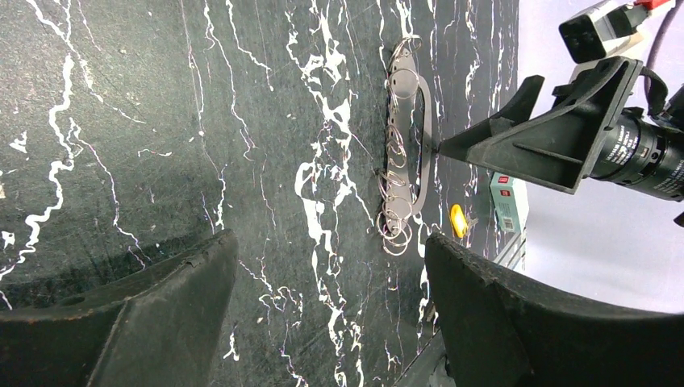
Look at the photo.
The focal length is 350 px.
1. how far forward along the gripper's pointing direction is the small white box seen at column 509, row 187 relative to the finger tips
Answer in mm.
241 millimeters.
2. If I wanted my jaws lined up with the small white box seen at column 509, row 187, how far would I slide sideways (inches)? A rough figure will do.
10 inches right.
